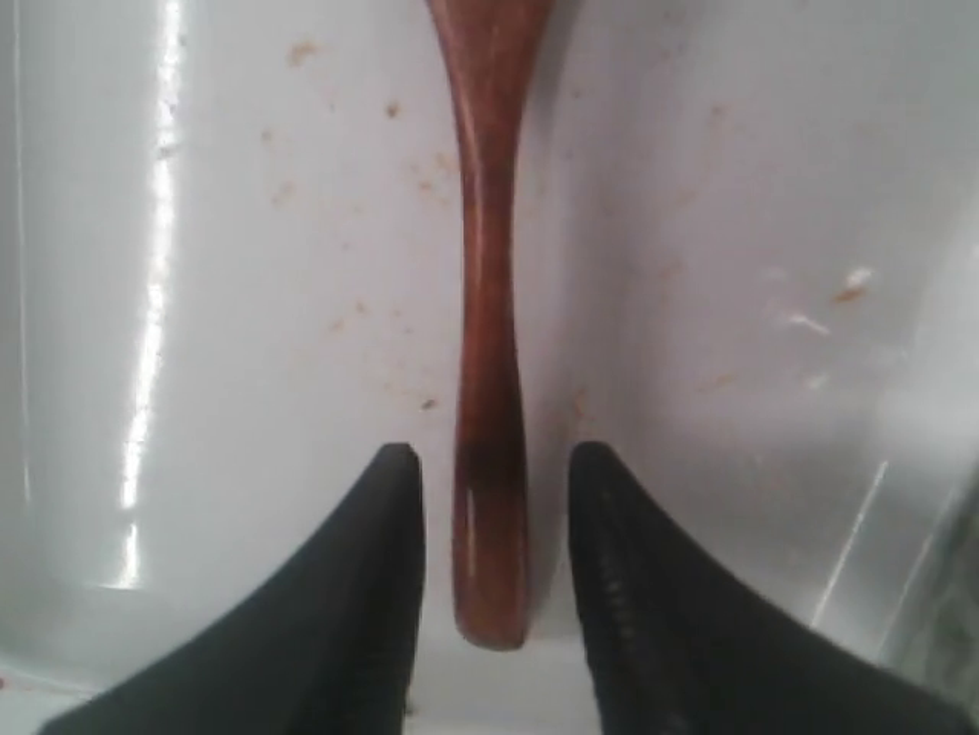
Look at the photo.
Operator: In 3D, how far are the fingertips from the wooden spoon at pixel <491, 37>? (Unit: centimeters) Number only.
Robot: 7.4
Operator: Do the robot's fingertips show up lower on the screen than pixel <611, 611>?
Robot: no
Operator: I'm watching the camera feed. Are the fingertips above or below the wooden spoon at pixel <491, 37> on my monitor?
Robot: below
